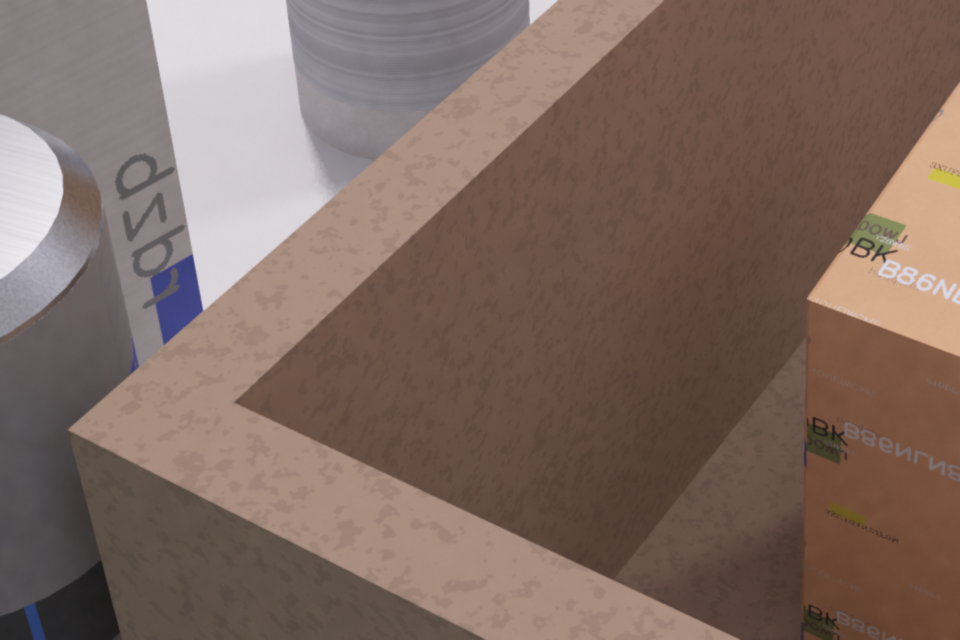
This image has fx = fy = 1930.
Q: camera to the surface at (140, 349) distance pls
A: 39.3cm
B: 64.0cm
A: A
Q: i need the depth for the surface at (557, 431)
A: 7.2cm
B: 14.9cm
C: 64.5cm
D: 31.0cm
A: D
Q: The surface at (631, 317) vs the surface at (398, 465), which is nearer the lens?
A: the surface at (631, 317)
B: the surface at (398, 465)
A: B
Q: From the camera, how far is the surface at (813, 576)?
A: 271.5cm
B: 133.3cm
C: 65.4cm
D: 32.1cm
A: D
